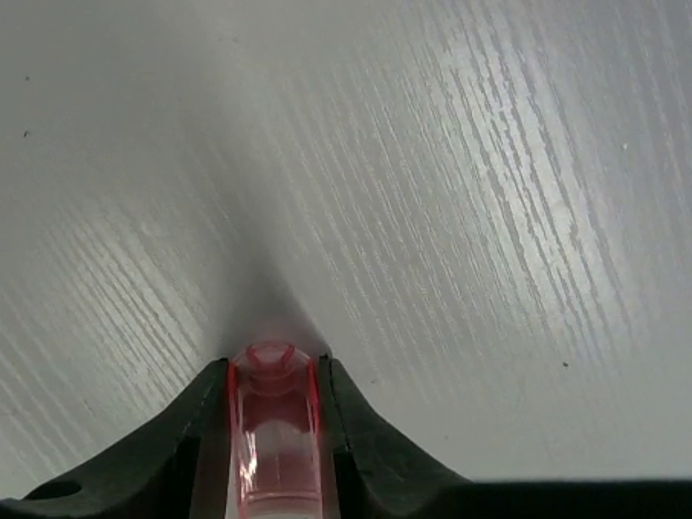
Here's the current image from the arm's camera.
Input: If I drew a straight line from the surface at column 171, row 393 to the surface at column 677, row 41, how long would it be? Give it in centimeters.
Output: It comes to 13.6cm.
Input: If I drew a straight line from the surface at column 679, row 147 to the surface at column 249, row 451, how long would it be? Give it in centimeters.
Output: It comes to 11.8cm.
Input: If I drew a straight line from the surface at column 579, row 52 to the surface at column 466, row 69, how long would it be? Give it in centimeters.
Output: It comes to 2.3cm.
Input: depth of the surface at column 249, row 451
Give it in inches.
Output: That's 5.6in.
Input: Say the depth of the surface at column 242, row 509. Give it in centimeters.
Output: Somewhere near 14.8cm.
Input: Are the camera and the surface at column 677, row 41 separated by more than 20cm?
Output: no
